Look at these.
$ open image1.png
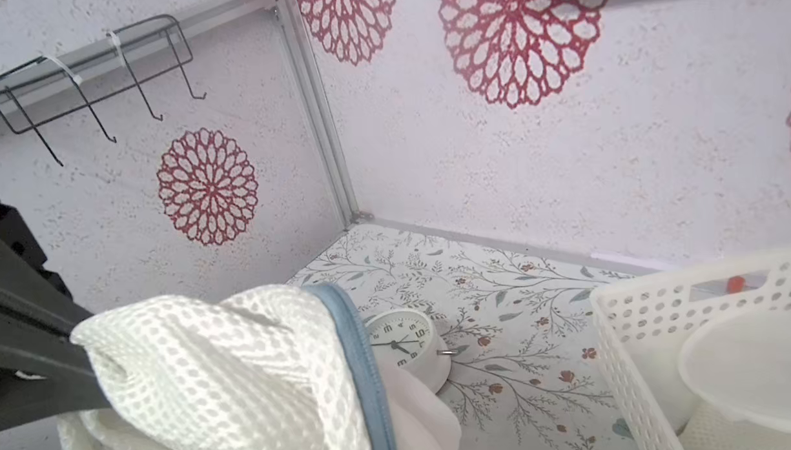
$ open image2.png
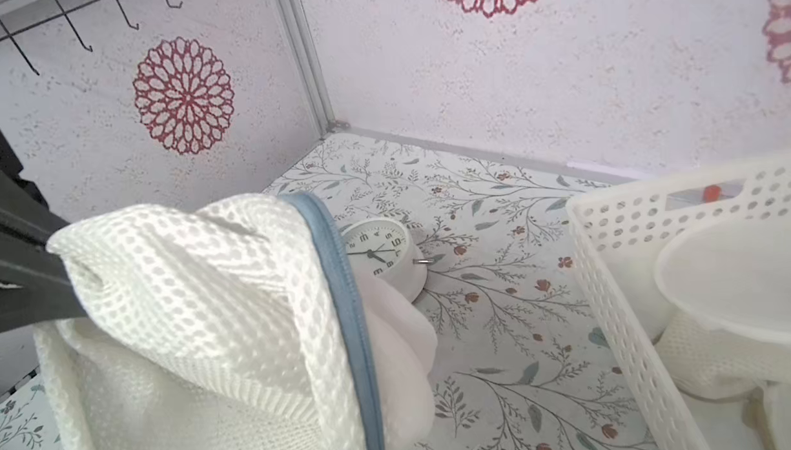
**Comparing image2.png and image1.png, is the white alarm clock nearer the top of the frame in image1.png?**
no

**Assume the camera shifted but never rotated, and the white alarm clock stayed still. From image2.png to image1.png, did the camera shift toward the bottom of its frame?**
no

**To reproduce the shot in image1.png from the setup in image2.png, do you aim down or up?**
up

